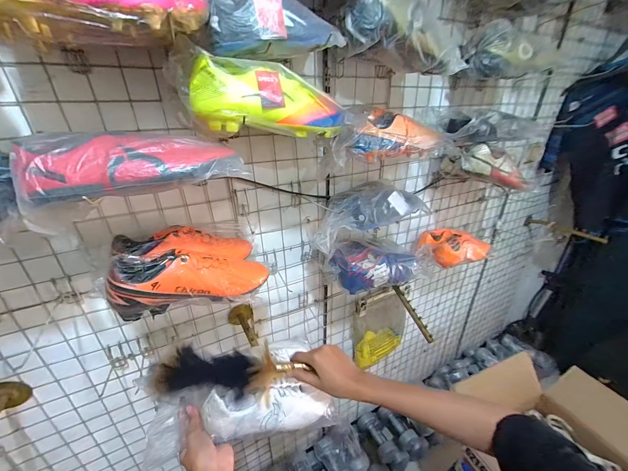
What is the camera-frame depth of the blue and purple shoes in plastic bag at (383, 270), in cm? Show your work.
Edge pixels: (334, 275), (421, 257)
Real size parallel to the image plane ≈ 24.9 cm
Size in pixels = √((421 - 334)² + (275 - 257)²) = 89 px
Focal length ≈ 260 px
Distance = focal length · real size / size in pixels = 260 · 24.9 / 89 = 72.7 cm
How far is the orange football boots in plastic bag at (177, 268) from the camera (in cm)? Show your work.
Edge pixels: (107, 301), (267, 268)
Real size parallel to the image plane ≈ 31.4 cm
Size in pixels = √((267 - 107)² + (301 - 268)²) = 163 px
Distance = focal length · real size / size in pixels = 260 · 31.4 / 163 = 50.1 cm
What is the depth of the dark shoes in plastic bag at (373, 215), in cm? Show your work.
Edge pixels: (313, 245), (420, 198)
Real size parallel to the image plane ≈ 29.2 cm
Size in pixels = √((420 - 313)² + (245 - 198)²) = 117 px
Distance = focal length · real size / size in pixels = 260 · 29.2 / 117 = 64.9 cm
